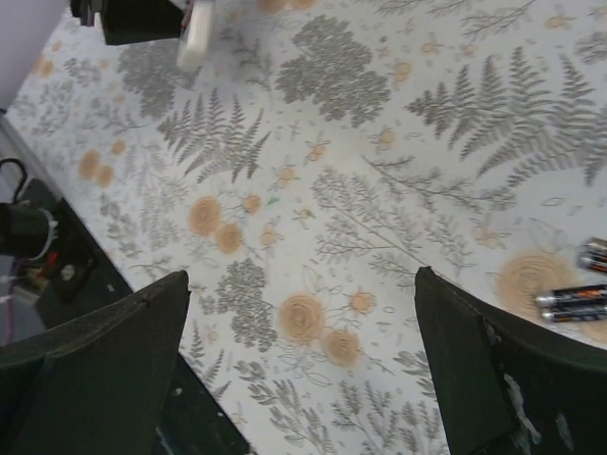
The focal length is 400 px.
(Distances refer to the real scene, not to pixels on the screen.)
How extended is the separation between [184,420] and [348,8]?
1.338 ft

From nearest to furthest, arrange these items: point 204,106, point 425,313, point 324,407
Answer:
1. point 425,313
2. point 324,407
3. point 204,106

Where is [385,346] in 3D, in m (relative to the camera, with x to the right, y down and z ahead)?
(0.060, 0.087, 0.293)

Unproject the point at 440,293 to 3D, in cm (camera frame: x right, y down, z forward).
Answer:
(4.2, 2.0, 12.1)

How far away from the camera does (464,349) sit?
0.102 meters

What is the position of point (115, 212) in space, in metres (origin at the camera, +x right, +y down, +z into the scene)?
(-0.217, -0.017, 0.463)

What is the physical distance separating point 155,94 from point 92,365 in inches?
17.72

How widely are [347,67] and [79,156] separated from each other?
1.223 feet

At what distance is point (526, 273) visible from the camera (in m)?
0.259

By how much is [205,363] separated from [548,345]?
331 mm

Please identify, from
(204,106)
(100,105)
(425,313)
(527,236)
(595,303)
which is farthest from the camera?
(100,105)

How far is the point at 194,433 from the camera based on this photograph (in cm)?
35.7

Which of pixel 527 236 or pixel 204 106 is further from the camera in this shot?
pixel 204 106

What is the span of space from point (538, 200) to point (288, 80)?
0.241m

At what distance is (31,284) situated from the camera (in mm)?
516

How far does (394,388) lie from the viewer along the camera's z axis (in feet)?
0.933

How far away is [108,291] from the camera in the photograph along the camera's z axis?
17.59 inches

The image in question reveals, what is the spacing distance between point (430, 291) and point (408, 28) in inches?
11.03

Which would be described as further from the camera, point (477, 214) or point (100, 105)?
point (100, 105)

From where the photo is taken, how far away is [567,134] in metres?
0.264

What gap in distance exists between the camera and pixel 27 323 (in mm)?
504

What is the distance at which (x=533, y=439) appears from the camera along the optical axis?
72mm

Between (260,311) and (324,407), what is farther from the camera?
(260,311)
